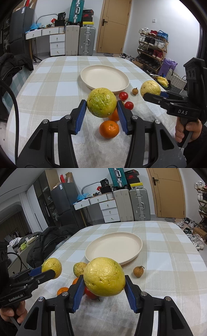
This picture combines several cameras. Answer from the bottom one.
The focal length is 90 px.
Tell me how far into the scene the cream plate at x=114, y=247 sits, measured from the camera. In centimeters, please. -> About 31.5 centimeters
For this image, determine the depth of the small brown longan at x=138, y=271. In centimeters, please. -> About 17.8 centimeters
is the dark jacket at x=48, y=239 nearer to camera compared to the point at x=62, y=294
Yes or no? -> No
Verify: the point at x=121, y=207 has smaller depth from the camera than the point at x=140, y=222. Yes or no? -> No
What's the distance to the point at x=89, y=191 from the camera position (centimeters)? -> About 183.1 centimeters
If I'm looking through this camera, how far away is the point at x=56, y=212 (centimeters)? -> About 211.2 centimeters
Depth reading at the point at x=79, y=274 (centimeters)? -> About 20.5 centimeters
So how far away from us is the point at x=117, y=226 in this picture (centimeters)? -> About 50.0 centimeters
